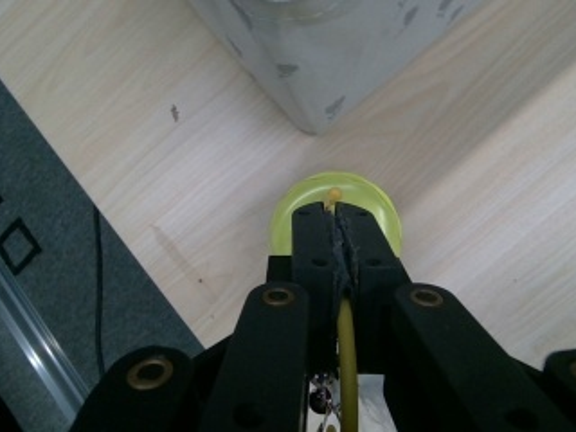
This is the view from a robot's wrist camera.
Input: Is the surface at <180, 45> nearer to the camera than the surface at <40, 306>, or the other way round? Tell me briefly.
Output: The surface at <180, 45>.
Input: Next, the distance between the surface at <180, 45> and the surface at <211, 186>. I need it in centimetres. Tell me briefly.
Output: About 13.3 cm.
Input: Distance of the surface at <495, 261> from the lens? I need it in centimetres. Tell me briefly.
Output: The camera is 30.4 cm from the surface at <495, 261>.
